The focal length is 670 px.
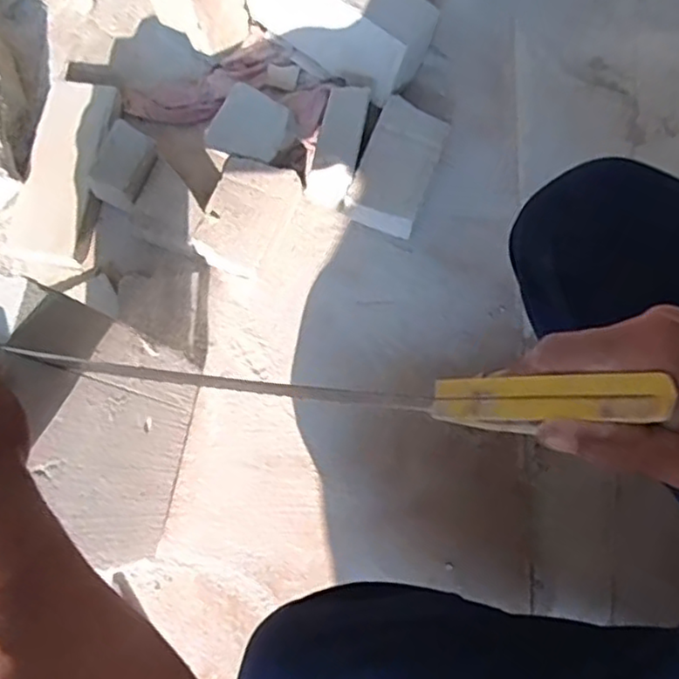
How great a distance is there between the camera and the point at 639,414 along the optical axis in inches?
11.59

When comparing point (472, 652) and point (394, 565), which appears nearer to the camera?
point (472, 652)

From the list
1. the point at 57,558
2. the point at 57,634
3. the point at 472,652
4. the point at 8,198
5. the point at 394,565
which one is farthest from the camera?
the point at 8,198

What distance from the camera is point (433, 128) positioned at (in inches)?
27.27

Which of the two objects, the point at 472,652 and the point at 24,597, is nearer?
the point at 24,597

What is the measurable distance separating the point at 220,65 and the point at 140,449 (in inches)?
16.66

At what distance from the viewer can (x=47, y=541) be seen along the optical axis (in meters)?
0.332

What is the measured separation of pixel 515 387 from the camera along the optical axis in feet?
1.095

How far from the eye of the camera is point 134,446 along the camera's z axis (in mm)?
575

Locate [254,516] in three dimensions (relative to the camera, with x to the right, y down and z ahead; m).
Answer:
(-0.084, 0.174, 0.661)

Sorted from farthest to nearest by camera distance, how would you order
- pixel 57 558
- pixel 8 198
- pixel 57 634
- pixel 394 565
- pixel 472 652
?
pixel 8 198 > pixel 394 565 > pixel 472 652 > pixel 57 558 > pixel 57 634

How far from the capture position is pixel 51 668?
270mm

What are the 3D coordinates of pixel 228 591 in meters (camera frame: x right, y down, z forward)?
(-0.108, 0.243, 0.647)

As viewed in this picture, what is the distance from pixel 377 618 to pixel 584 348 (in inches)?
9.32

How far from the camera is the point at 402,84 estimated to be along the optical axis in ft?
2.282

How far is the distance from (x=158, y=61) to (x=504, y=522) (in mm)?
624

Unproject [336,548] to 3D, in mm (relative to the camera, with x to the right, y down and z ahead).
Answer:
(-3, 204, 655)

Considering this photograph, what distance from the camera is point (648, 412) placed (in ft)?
0.957

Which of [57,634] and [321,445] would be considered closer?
[57,634]

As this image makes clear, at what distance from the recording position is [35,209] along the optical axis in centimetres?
71.2

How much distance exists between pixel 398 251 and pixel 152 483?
33.8 centimetres

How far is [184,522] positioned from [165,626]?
0.315 feet

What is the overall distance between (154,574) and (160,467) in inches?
4.45
